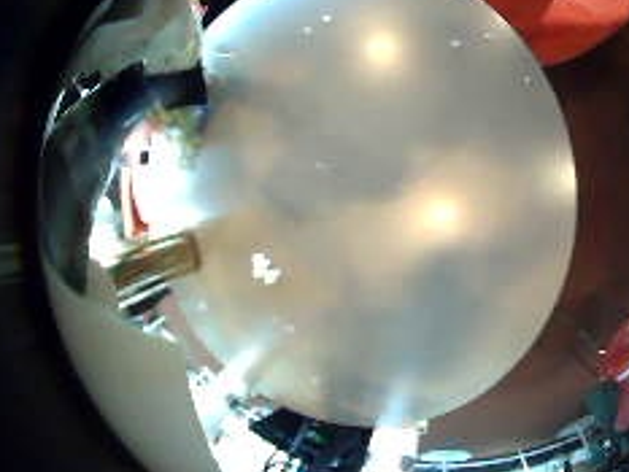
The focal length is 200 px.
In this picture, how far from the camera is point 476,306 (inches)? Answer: 6.6 in.
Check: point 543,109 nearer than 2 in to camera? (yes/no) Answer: No.
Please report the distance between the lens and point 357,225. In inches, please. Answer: 8.5 in.
